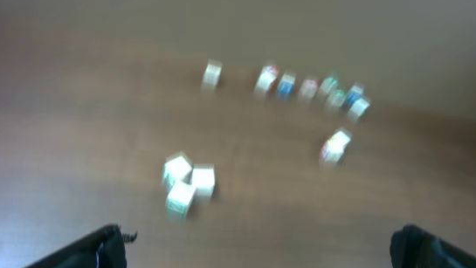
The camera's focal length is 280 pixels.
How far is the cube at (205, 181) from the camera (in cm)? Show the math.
True size ≈ 3.3 cm
Edges: (191, 181), (215, 181)
Size in the image = 215 − 191 = 24 px
Depth = focal length × true size ÷ size in the image = 280 × 3.3 ÷ 24 = 38.5 cm
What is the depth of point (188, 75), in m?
0.61
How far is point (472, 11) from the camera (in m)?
0.64
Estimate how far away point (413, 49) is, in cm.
70.2
